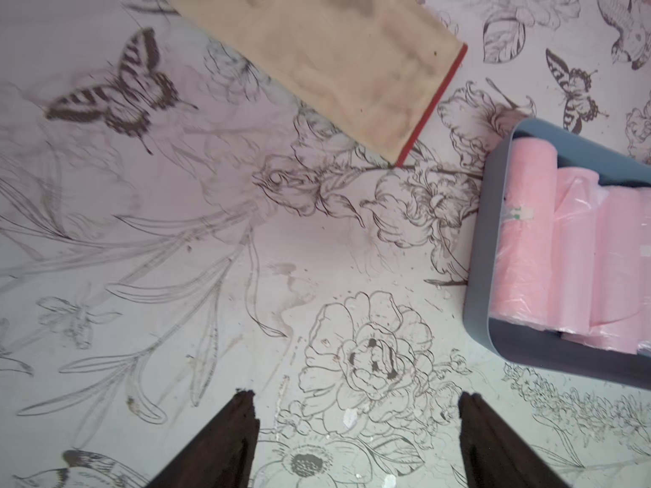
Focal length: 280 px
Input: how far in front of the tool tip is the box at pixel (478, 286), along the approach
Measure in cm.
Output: about 12.6 centimeters
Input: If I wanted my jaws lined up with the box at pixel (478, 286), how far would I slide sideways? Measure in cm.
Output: 9.3 centimeters to the right
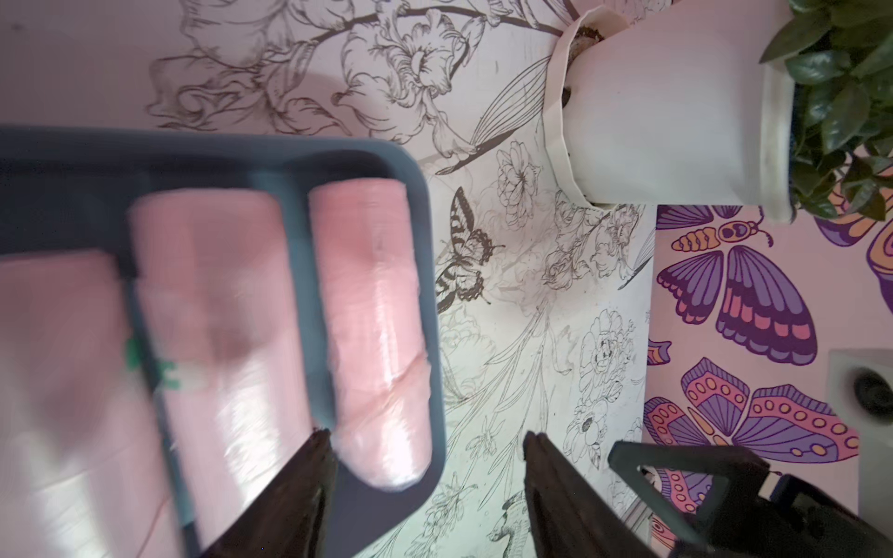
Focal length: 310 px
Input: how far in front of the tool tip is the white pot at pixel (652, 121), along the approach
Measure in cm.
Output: about 16.1 centimeters
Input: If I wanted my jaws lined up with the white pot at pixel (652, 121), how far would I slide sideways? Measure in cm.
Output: 14.3 centimeters to the right
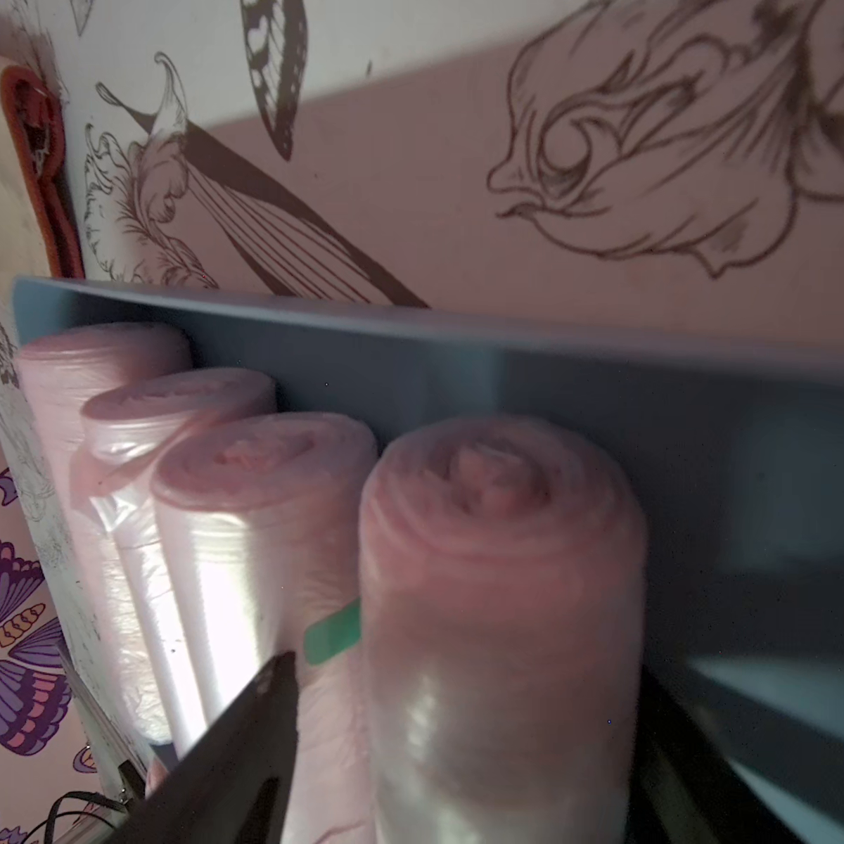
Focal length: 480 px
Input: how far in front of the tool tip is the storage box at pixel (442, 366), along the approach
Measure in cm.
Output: about 3.2 centimeters
